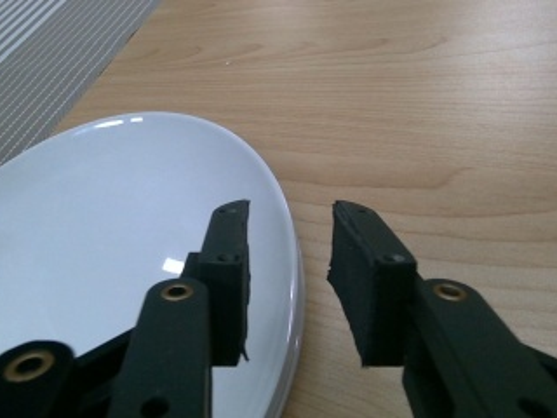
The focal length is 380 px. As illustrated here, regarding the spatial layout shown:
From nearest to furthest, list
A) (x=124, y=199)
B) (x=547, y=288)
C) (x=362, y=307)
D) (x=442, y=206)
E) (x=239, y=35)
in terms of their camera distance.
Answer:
(x=362, y=307) → (x=547, y=288) → (x=442, y=206) → (x=124, y=199) → (x=239, y=35)

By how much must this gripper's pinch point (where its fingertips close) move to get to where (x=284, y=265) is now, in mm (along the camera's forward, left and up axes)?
(9, 1, -10)

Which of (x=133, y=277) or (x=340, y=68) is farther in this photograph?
(x=340, y=68)

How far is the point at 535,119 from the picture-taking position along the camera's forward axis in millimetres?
176

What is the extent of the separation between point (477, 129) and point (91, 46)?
321 millimetres

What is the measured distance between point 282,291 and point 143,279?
8.7 cm

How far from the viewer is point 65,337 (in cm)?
16.6

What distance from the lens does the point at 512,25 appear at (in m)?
0.216

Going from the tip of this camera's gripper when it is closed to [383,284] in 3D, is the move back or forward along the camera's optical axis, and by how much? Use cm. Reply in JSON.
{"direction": "back", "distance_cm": 3.7}

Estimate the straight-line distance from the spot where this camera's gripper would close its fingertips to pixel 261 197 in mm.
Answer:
44

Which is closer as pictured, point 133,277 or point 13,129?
point 133,277

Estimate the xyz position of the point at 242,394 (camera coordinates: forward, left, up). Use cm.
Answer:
(11.3, 1.1, -5.6)

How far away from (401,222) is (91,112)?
22.9 cm

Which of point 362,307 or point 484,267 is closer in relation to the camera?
point 362,307

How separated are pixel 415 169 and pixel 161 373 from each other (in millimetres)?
153

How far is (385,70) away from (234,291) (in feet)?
0.612

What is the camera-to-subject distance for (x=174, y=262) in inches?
6.86

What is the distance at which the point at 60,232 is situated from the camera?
192 millimetres

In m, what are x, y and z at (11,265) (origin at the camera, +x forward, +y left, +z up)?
(0.186, 0.137, -0.029)

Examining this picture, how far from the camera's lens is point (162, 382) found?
50 millimetres

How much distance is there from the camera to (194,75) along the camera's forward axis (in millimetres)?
263

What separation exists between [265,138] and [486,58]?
0.125 meters

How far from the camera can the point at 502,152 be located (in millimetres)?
170

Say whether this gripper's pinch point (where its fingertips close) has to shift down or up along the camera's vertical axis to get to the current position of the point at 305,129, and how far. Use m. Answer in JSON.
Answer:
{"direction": "up", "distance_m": 0.052}

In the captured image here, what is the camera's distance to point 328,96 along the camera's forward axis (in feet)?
0.715

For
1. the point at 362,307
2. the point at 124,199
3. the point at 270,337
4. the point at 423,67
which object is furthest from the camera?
the point at 423,67

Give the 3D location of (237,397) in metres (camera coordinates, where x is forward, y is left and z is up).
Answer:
(0.113, 0.012, -0.057)
